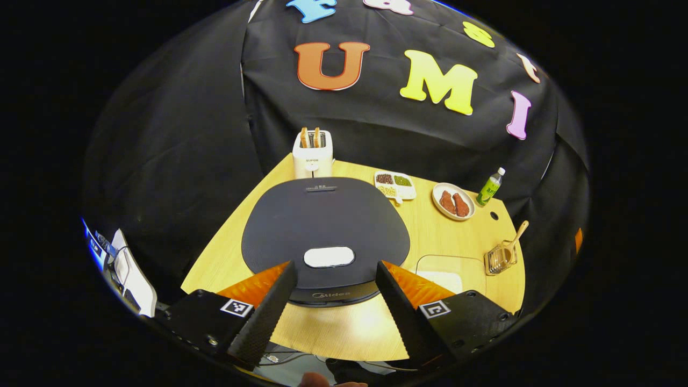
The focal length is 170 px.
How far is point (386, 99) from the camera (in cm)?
60.1
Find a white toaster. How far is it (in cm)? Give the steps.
Location: (312, 156)
Opposite edges: (292, 155), (332, 153)
Apparent span = √((332 - 292)² + (155 - 153)²) = 40 px
True span ≈ 11.1 cm
Distance = focal length · true span / apparent span = 170 · 11.1 / 40 = 47.2 cm
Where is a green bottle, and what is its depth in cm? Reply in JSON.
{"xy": [489, 187], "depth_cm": 50.9}
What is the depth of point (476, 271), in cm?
35.1
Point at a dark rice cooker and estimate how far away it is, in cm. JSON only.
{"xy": [325, 231], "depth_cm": 19.7}
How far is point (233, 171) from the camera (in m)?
0.76
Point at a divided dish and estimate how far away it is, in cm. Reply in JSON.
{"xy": [395, 184], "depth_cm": 62.5}
